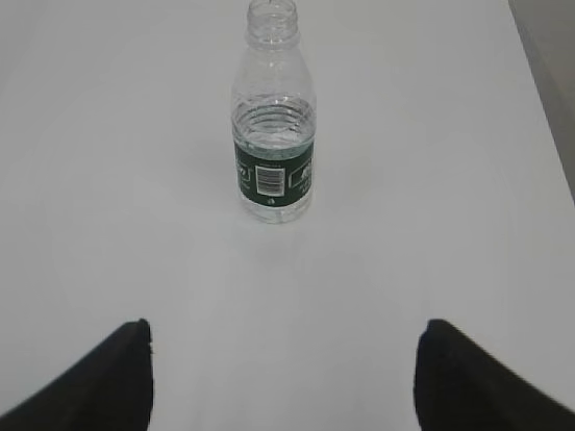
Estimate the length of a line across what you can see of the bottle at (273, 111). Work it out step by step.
Physical span ≈ 5.7 cm
Edges: (231, 111), (315, 111)
Span in pixels = 315 - 231 = 84 px
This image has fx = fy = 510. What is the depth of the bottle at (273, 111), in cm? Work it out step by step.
Depth = focal length * physical span / span in pixels = 510 * 5.7 / 84 = 34.6 cm
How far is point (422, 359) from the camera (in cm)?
11.5
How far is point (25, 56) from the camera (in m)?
0.553
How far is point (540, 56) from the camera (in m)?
0.736
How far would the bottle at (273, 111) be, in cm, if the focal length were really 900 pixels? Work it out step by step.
Depth = focal length * physical span / span in pixels = 900 * 5.7 / 84 = 61.1 cm
